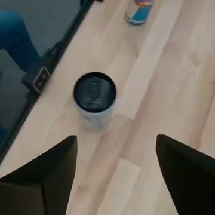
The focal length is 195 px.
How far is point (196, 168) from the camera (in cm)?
7.0
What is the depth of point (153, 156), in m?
0.379
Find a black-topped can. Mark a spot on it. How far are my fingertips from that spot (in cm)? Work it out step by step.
Where the fingertips would meet: at (119, 141), depth ≈ 10.9 cm
Black-topped can: at (94, 99), depth ≈ 24.2 cm
Ahead = object depth - fingertip depth = 24.2 - 10.9 = 13.3 cm
Right of the fingertips ≈ -1.8 cm
Down from the fingertips ≈ -3.0 cm
Straight-line distance = sqrt(ahead^2 + right^2 + down^2) = sqrt(13.3^2 + (-1.8)^2 + (-3.0)^2) = 13.8 cm
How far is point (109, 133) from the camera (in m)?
0.387
